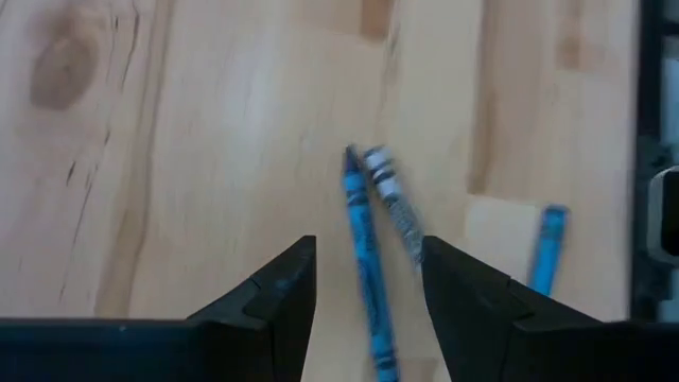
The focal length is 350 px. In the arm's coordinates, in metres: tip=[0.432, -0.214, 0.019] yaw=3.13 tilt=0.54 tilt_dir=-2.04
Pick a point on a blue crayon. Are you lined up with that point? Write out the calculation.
Blue crayon: at (383, 349)
Where the gripper would land: (356, 251)
Error right in the picture ~ 0.011 m
Error up in the picture ~ -0.036 m
Picture right, in the arm's axes = (cos(yaw), sin(yaw)) = (cos(3.13), sin(3.13)) = (-1.000, 0.012)
Picture up, in the arm's axes = (-sin(yaw), cos(yaw)) = (-0.012, -1.000)
Move = error right * picture right + error up * picture up = 0.011 * (-1.000, 0.012) + (-0.036) * (-0.012, -1.000) = (-0.011, 0.036) m
Goal = tip + move = (0.432, -0.214) + (-0.011, 0.036) = (0.421, -0.178) m
Length of the move = sqrt((-0.011)**2 + 0.036**2) = 0.038 m
Lined up (within 0.02 m)? 0.038 >= 0.02, so no
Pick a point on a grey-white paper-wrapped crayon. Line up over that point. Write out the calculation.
Grey-white paper-wrapped crayon: at (378, 155)
Where the gripper would land: (356, 251)
Error right in the picture ~ 0.009 m
Error up in the picture ~ 0.036 m
Picture right, in the arm's axes = (cos(yaw), sin(yaw)) = (cos(3.13), sin(3.13)) = (-1.000, 0.012)
Picture up, in the arm's axes = (-sin(yaw), cos(yaw)) = (-0.012, -1.000)
Move = error right * picture right + error up * picture up = 0.009 * (-1.000, 0.012) + 0.036 * (-0.012, -1.000) = (-0.009, -0.036) m
Goal = tip + move = (0.432, -0.214) + (-0.009, -0.036) = (0.423, -0.250) m
Length of the move = sqrt((-0.009)**2 + (-0.036)**2) = 0.037 m
Lined up before moving (within 0.02 m)? 0.037 >= 0.02, so no
